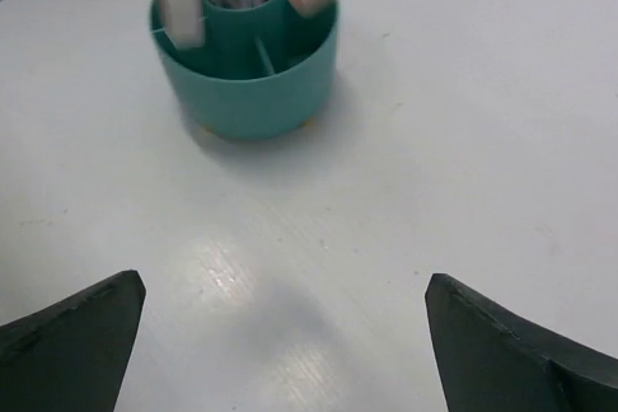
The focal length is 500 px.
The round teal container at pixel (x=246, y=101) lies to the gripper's left.
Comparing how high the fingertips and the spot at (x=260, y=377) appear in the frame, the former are higher.
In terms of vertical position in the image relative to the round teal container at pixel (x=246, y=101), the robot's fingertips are further down.
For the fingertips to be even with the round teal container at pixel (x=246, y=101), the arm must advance 23cm.
